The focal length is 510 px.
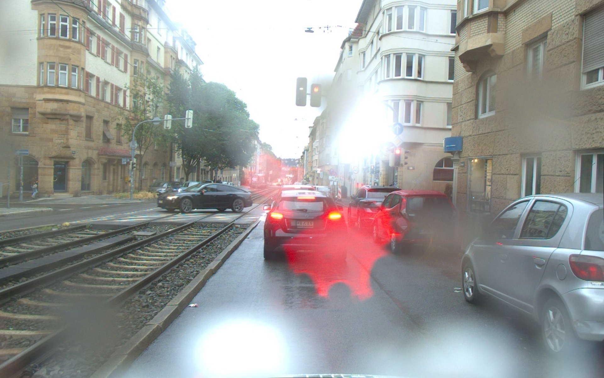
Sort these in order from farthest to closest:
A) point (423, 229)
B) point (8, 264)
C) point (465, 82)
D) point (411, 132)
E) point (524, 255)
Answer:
1. point (411, 132)
2. point (465, 82)
3. point (423, 229)
4. point (8, 264)
5. point (524, 255)

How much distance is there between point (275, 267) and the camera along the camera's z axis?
991cm

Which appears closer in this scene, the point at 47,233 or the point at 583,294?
the point at 583,294

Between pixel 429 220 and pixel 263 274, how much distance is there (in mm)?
4658

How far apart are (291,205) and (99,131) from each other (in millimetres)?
36337

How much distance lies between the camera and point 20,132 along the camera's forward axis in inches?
1448

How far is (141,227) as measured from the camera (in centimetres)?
1763

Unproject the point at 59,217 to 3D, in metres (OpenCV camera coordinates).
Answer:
(-9.91, 1.19, 20.32)

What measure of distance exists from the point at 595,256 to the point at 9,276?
790cm

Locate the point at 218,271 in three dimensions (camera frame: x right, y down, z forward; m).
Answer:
(-1.59, 1.46, 9.13)

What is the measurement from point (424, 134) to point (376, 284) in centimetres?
3036

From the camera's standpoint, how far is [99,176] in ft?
139

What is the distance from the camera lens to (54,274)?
29.5 ft

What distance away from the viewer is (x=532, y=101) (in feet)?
50.0

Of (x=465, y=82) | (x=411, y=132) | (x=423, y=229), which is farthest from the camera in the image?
(x=411, y=132)

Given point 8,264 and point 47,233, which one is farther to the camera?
point 47,233

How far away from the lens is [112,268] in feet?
32.2

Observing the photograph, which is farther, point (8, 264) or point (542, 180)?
point (542, 180)

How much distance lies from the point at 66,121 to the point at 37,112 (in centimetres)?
218

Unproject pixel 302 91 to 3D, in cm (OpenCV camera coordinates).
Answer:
(-20, -435, 2459)

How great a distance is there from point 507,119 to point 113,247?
12507mm

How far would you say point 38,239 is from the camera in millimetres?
13283

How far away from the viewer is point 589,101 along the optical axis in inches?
470
